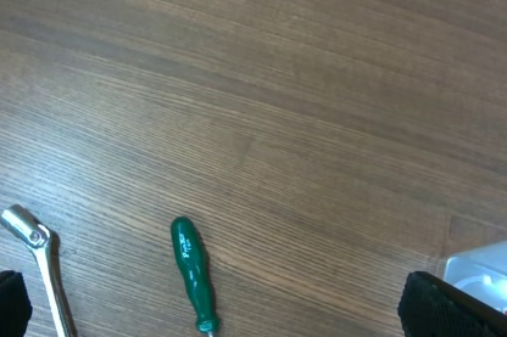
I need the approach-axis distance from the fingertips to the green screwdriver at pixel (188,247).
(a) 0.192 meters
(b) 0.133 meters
(b)
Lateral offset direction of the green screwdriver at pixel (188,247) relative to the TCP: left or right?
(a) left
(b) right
(a)
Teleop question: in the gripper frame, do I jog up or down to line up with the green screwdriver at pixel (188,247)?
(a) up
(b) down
(b)
